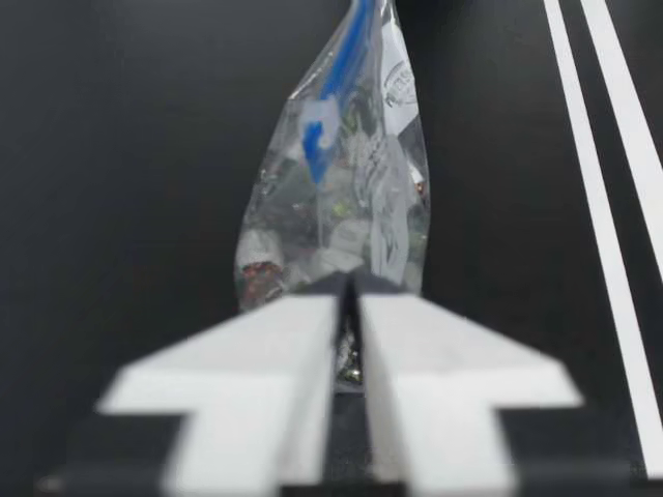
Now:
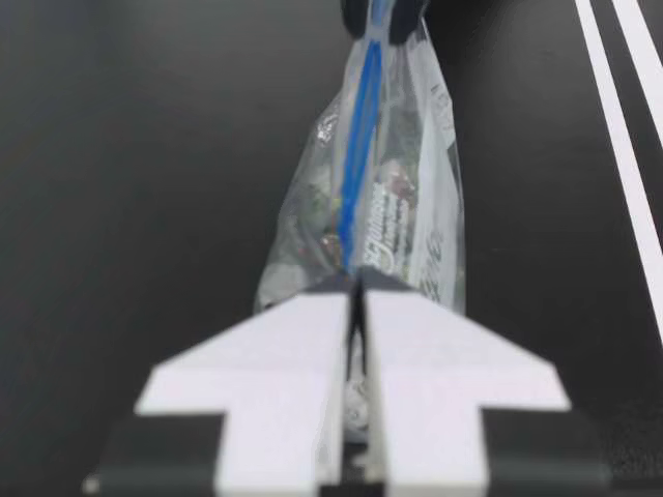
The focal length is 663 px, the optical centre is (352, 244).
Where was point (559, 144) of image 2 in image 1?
[520, 119]
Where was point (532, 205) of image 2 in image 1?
[493, 176]
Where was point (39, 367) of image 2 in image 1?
[30, 327]
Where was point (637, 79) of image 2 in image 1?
[595, 58]
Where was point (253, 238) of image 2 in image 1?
[230, 207]
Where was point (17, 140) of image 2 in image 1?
[1, 116]
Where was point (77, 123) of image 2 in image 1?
[59, 100]
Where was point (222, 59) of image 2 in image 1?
[199, 38]
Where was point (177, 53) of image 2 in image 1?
[156, 32]
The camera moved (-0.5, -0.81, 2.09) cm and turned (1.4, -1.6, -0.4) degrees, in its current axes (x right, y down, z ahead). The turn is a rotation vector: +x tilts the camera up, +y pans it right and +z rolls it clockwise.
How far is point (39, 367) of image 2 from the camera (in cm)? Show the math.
Match in image 1: (30, 327)
Lens distortion: small
With the camera's turn undone = (30, 327) rotated by (-1.4, 1.6, 0.4) degrees = (51, 340)
Shift in y = 340 - 367 = -27 px
Pixels from centre = 340 - 244 = 96 px
Depth = (focal length * move down - pixels from centre * move ahead) / shift = (663 * (-0.81) - 96 * 2.09) / (-27) = (-537.03 - 200.64) / (-27) = -737.67 / (-27) = 27.3 cm
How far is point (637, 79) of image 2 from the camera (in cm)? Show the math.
Match in image 1: (595, 58)
Lens distortion: small
With the camera's turn undone = (595, 58) rotated by (-1.4, 1.6, 0.4) degrees = (616, 75)
Shift in x = 616 - 637 = -21 px
Pixels from centre = 616 - 352 = 264 px
Depth = (focal length * move right - pixels from centre * move ahead) / shift = (663 * (-0.5) - 264 * 2.09) / (-21) = (-331.5 - 551.76) / (-21) = -883.26 / (-21) = 42.1 cm
